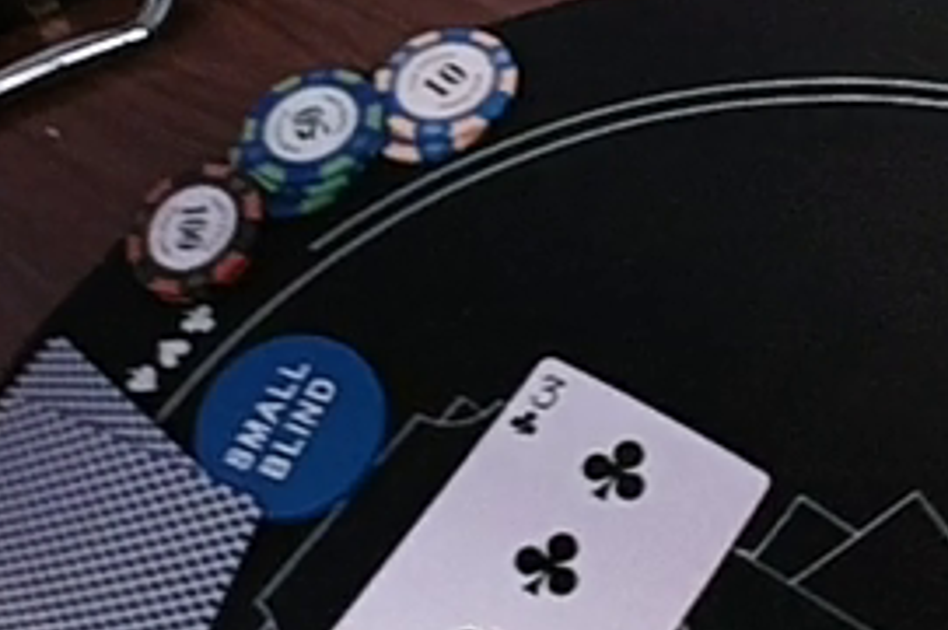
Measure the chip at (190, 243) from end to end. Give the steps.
Actual size ≈ 4.2 cm
Endpoints: (163, 299), (230, 164)
Size in the image = √((230 - 163)² + (299 - 164)²) = 151 px
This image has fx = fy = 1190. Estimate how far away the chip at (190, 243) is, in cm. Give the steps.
Distance = focal length × actual size / size in the image = 1190 × 4.2 / 151 = 33.1 cm
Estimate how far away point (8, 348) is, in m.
0.315
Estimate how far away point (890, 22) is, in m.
0.321
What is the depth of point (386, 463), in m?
0.273
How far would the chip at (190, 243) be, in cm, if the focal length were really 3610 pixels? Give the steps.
Distance = focal length × actual size / size in the image = 3610 × 4.2 / 151 = 100.4 cm
